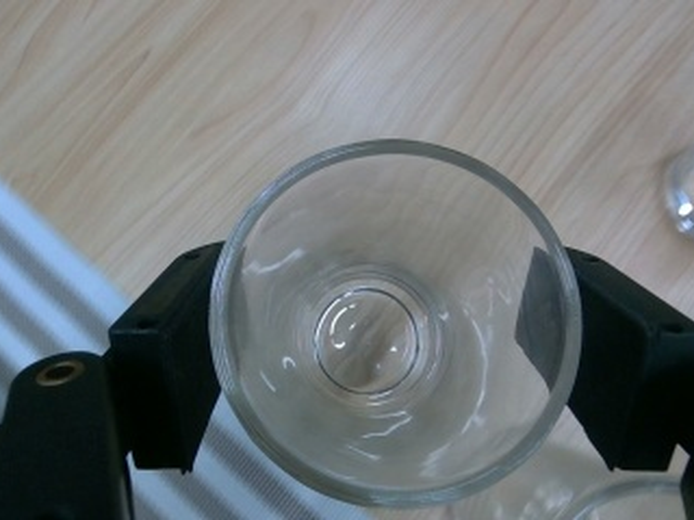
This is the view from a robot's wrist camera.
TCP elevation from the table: 4.5 inches.
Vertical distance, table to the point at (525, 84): 0.0 inches.
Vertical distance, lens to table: 8.9 inches.
